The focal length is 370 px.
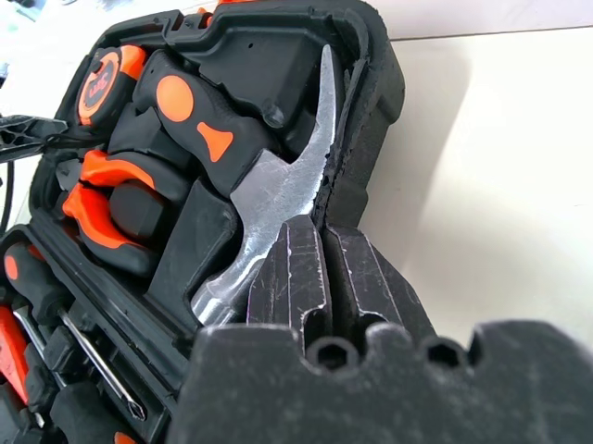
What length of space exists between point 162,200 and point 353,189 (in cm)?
9.6

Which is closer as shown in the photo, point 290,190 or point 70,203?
point 290,190

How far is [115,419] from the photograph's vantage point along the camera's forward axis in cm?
15.6

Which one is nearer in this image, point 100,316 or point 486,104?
point 486,104

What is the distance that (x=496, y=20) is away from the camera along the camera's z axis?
0.132 meters

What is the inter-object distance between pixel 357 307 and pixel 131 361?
0.363 ft

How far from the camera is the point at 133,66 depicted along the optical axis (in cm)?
22.8

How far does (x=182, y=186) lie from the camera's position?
0.162 meters

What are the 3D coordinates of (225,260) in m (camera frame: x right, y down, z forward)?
(-0.025, 0.014, 0.136)

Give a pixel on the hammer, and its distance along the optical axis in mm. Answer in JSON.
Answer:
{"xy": [278, 194], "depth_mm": 120}

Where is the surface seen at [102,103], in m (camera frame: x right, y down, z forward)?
(-0.121, -0.076, 0.231)

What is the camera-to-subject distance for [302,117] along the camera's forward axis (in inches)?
5.35

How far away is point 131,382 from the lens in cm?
14.7

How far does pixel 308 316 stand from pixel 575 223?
0.281 ft

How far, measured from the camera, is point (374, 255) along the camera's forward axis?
0.079 m

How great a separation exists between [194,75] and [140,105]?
0.055 meters

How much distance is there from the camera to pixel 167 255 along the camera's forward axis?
0.151 m

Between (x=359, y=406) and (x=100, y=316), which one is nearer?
(x=359, y=406)
